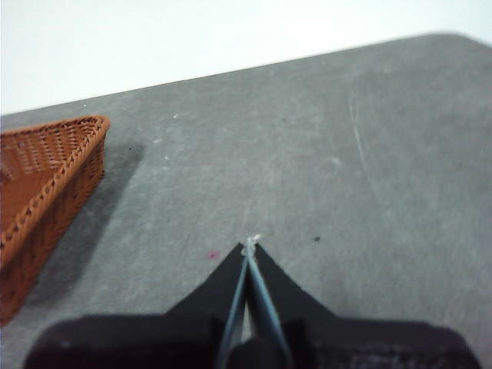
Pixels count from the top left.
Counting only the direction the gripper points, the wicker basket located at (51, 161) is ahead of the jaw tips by 33 cm.
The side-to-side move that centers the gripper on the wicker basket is 26 cm left.
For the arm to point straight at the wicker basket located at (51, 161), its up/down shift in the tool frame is 6 cm down.
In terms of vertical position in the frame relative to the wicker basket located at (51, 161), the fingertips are further down.
